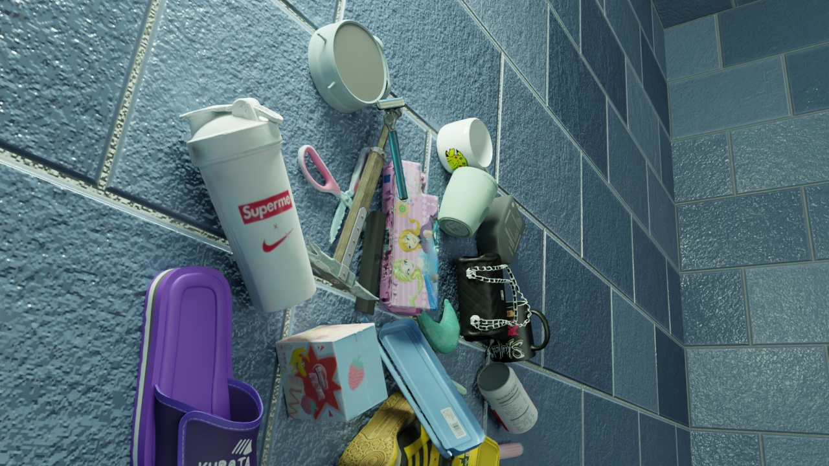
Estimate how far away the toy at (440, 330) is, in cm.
95.5
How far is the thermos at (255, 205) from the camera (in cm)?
63.5
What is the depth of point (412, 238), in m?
0.849
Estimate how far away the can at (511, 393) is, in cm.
107.0
